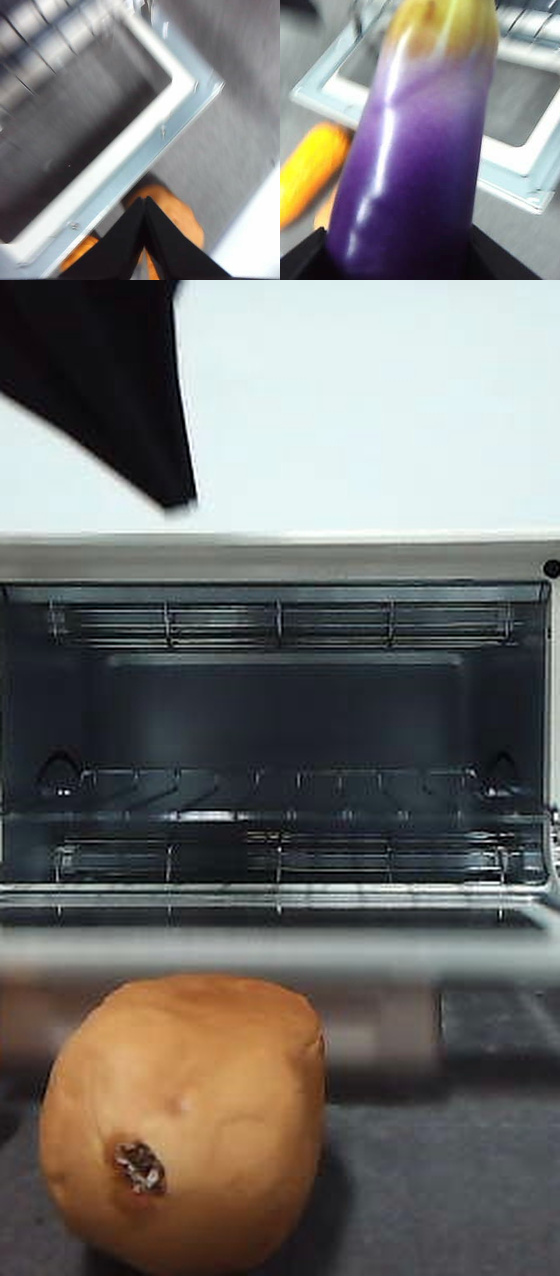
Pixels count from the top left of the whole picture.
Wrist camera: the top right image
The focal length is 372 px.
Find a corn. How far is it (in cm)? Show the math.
Location: (300, 178)
Edges: (281, 165), (318, 193)
Span in the image = √((318 - 281)² + (193 - 165)²) = 46 px
True span ≈ 4.8 cm
Depth = focal length × true span / span in the image = 372 × 4.8 / 46 = 38.8 cm
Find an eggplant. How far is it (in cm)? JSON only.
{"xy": [407, 190], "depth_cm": 9.1}
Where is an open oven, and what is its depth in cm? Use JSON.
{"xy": [552, 42], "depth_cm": 35.0}
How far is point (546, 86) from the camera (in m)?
0.366
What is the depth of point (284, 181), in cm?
37.9
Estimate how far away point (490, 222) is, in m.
0.328
